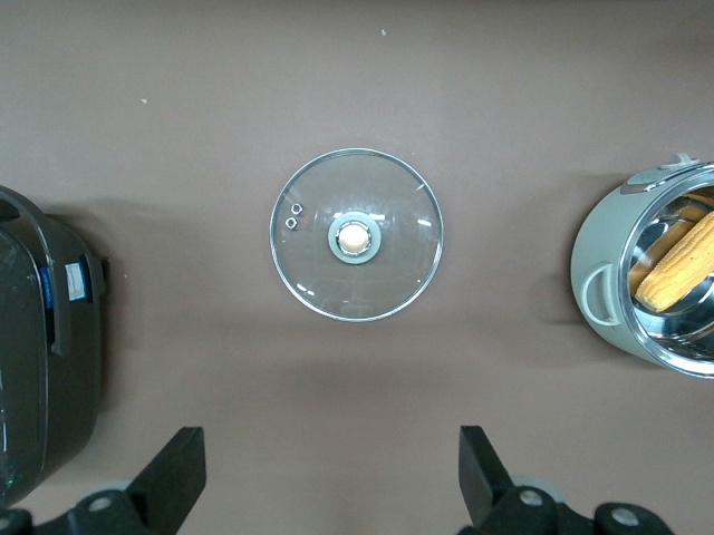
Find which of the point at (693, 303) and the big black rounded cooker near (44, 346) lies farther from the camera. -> the point at (693, 303)
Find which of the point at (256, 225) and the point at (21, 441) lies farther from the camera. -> the point at (256, 225)
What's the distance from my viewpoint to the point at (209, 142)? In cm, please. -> 59 cm
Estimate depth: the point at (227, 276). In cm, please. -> 61 cm
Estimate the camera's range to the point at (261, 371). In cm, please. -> 62 cm
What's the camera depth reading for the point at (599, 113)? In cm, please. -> 58 cm
